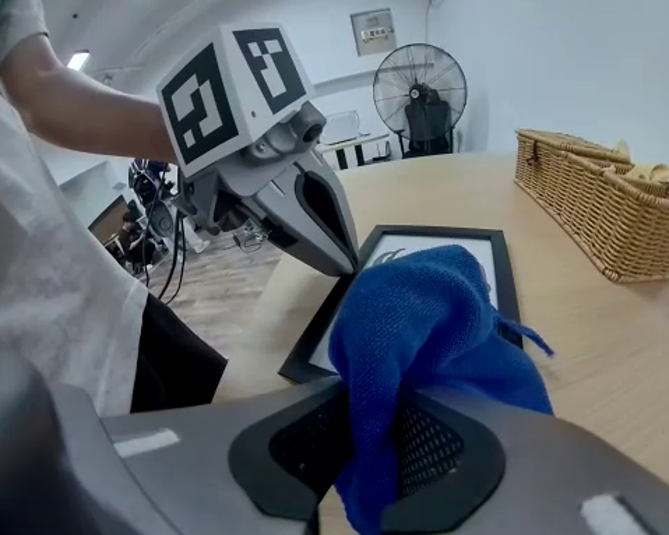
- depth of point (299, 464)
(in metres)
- 0.063 m
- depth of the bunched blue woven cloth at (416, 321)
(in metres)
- 0.086 m
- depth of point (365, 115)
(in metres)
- 2.354 m
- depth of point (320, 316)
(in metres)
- 0.173 m
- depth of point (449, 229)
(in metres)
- 0.212 m
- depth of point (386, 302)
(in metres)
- 0.090 m
